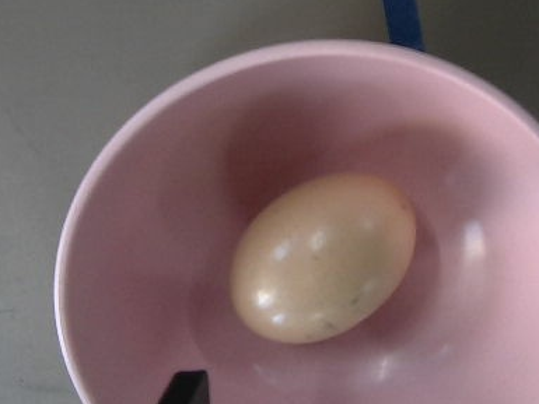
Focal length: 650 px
What's the camera's distance to the egg? (Unit: cm) Reply in plain English. -> Approximately 17.8 centimeters.
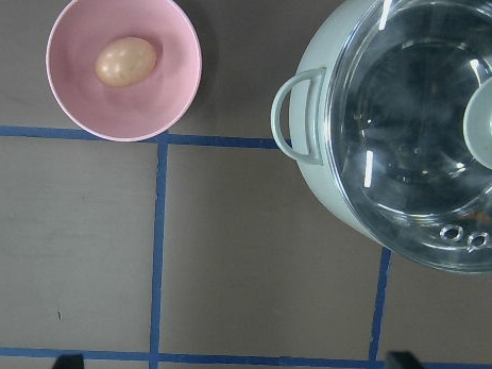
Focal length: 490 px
What's the camera's distance to the egg? (Unit: cm) Reply in plain English. -> Approximately 44.3 centimeters.
